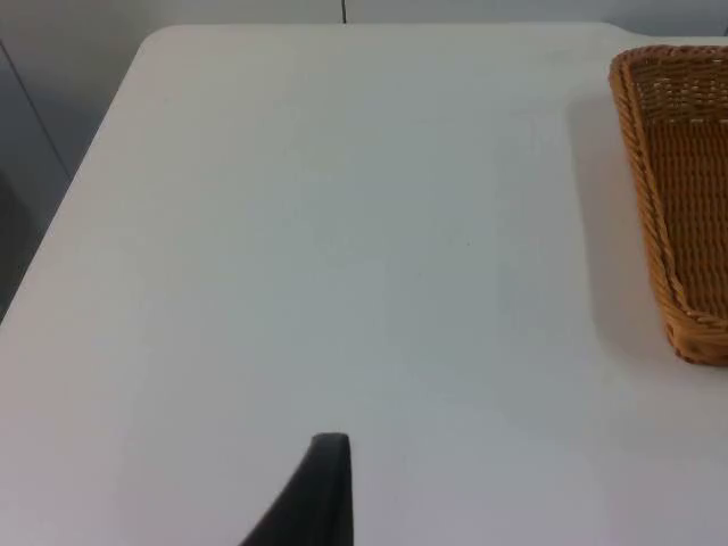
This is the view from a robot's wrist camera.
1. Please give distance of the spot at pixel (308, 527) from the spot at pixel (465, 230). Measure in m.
0.458
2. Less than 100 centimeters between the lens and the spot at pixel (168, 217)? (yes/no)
yes
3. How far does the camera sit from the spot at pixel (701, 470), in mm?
416
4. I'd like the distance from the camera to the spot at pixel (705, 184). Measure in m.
0.573
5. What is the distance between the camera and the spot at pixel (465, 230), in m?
0.558
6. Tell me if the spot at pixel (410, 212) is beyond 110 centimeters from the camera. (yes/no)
no
